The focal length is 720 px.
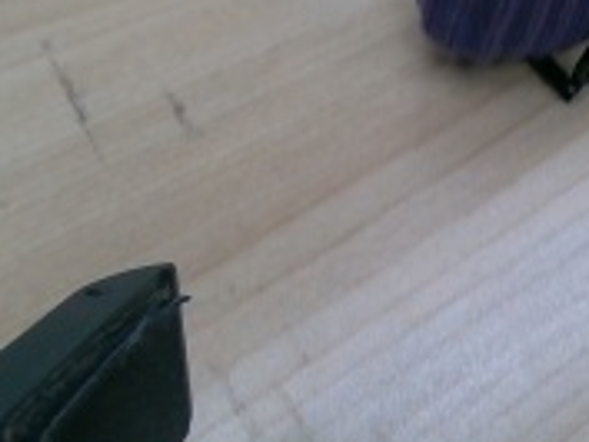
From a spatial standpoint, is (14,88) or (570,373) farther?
(14,88)

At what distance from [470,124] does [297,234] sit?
0.163ft

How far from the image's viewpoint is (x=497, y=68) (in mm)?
178

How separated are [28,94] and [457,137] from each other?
106mm

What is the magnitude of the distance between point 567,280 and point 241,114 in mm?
87

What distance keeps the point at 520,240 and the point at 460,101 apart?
1.57 inches

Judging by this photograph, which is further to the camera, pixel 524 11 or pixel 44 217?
pixel 44 217

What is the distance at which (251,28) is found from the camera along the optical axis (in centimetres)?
19.3

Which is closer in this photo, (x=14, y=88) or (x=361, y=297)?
(x=361, y=297)

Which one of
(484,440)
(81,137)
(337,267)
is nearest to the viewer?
(484,440)

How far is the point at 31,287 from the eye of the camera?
6.61 inches

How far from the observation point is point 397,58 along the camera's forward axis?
0.183 m

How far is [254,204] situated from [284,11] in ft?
0.188

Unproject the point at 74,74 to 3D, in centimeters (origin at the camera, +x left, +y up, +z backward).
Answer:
(5.3, 3.6, -19.3)

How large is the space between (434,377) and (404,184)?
0.046m

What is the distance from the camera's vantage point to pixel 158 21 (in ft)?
0.649

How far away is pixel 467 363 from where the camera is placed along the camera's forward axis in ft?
0.476

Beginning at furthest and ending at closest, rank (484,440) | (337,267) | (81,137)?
(81,137)
(337,267)
(484,440)

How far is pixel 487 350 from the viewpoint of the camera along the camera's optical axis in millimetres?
146

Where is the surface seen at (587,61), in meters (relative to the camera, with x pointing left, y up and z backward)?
(-0.070, 0.038, -0.165)

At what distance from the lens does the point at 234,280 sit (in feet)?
0.530

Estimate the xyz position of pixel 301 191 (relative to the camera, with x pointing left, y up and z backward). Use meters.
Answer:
(-0.002, 0.007, -0.169)

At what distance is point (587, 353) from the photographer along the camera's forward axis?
0.466 ft
